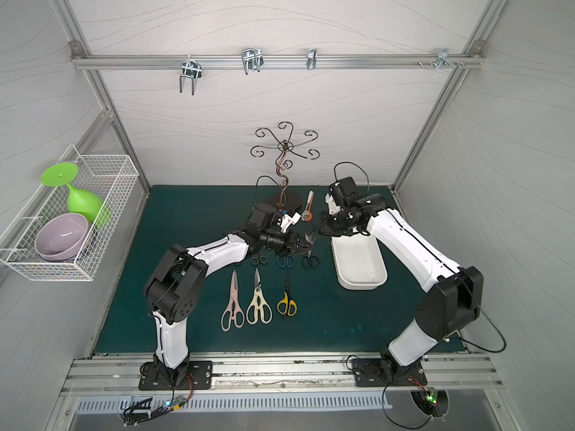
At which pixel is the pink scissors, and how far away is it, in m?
(235, 313), 0.864 m
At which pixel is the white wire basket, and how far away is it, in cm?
(67, 227), 62.9 cm
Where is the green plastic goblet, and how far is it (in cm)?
(98, 213), 62.7 cm
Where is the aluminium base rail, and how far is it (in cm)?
(254, 374), 76.6 cm
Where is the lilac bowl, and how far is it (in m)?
(67, 233), 0.646 m
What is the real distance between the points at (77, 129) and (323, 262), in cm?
93.0
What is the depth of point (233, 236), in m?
0.692
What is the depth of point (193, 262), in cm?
54.2
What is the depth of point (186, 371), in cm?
68.5
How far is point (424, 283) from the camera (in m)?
0.483
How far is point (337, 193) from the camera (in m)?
0.672
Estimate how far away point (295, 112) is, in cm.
99.0
